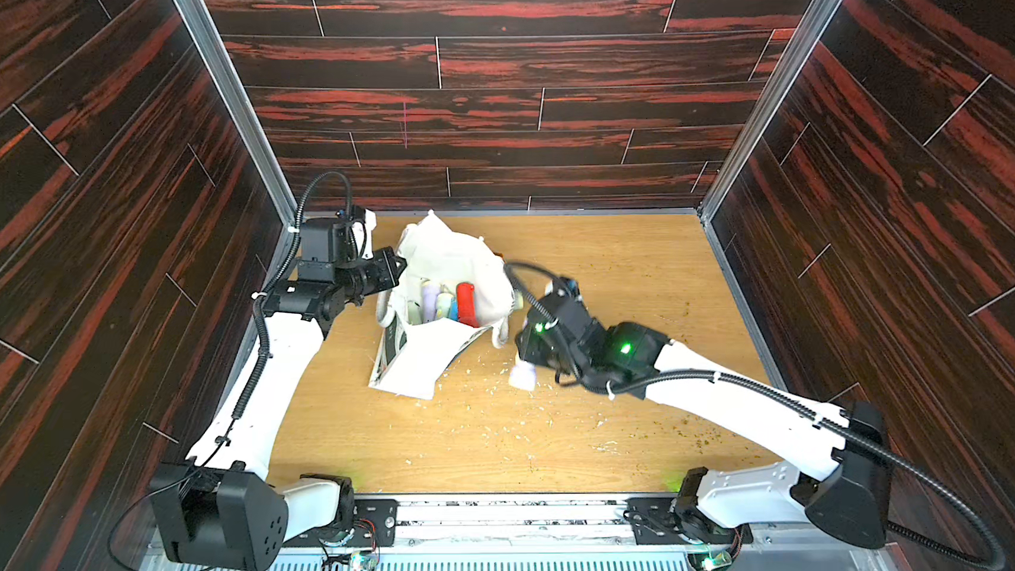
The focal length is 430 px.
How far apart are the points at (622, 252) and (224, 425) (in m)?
0.97
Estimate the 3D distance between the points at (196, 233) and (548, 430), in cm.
79.2
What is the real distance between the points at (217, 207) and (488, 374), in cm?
67.6
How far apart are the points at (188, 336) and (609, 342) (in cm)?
77.0
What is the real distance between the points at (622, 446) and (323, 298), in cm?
63.8
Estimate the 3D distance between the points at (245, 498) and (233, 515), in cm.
2.4
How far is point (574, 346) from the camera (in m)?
0.55
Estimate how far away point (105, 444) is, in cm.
64.5
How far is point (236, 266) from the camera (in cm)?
99.4
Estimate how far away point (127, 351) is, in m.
0.68
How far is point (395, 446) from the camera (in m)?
0.85
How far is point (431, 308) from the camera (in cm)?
97.9
